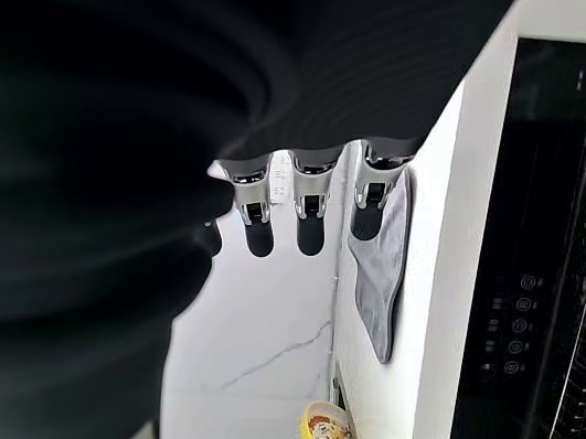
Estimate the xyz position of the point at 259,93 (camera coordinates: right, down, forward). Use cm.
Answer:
(-0.6, -2.3, 6.5)

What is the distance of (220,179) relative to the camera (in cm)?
7.2

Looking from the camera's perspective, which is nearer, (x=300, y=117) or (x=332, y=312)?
(x=300, y=117)

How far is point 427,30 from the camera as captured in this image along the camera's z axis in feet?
0.219

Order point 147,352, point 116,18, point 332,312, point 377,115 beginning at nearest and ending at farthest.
point 116,18, point 147,352, point 377,115, point 332,312

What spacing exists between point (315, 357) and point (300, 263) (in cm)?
31.6

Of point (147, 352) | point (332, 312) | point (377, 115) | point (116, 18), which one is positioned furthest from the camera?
point (332, 312)

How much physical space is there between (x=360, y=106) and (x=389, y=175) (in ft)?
0.196

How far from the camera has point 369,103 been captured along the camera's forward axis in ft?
0.270

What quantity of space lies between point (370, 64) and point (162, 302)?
6.1cm

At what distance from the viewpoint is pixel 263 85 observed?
6.4cm

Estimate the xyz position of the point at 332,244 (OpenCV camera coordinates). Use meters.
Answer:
(0.103, 0.066, 0.910)

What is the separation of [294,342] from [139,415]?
3.297 feet

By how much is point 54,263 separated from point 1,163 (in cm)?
1.5

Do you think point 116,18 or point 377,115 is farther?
point 377,115

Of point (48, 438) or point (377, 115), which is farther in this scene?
point (377, 115)

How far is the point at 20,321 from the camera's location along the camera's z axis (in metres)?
0.050

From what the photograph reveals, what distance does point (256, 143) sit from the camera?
0.303ft

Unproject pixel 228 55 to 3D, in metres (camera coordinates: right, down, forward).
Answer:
(-0.010, -0.025, 0.055)

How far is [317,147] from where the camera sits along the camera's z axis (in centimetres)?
9.8

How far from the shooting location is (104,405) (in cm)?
6.2

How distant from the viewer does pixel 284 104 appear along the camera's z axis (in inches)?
2.91
